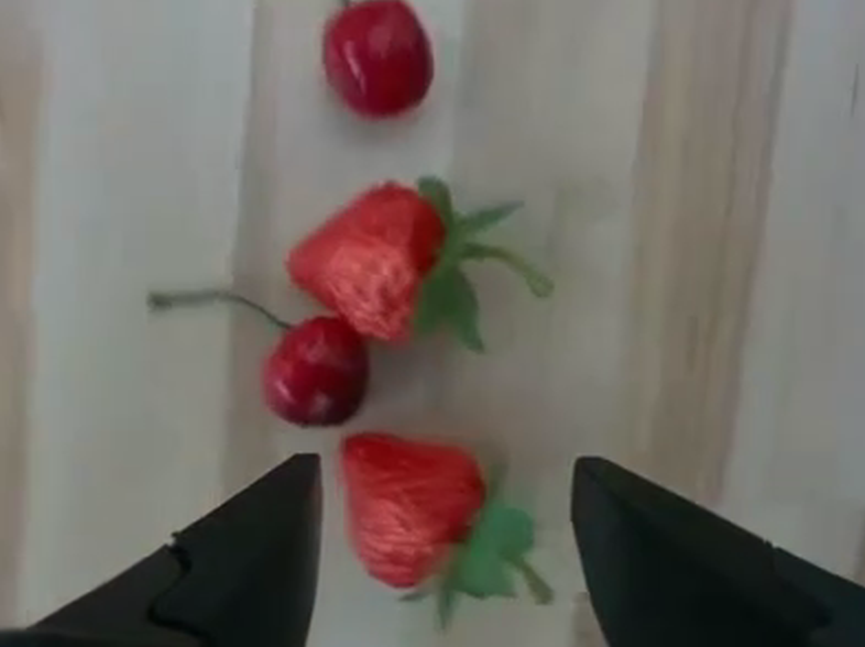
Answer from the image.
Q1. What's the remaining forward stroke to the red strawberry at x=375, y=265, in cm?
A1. Looks like 4.3 centimetres.

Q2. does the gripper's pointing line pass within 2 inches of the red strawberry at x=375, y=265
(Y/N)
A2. Y

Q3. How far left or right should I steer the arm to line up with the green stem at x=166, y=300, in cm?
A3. Probably 6.1 centimetres to the left.

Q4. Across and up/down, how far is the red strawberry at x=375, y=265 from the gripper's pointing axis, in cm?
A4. Go 1.2 centimetres to the left and 2.5 centimetres up.

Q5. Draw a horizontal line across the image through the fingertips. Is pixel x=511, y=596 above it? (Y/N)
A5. N.

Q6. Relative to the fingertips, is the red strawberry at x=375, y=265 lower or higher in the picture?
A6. The red strawberry at x=375, y=265 is higher in the picture.

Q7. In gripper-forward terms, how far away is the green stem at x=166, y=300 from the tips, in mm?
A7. Something like 62 millimetres.

